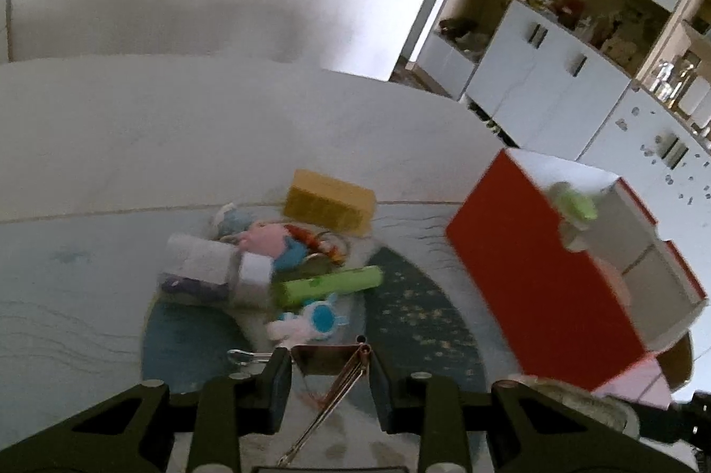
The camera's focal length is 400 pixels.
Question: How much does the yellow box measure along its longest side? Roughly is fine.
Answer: About 3 in.

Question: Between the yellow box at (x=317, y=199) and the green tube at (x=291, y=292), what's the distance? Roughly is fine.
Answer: About 4 in.

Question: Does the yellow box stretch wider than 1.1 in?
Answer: Yes.

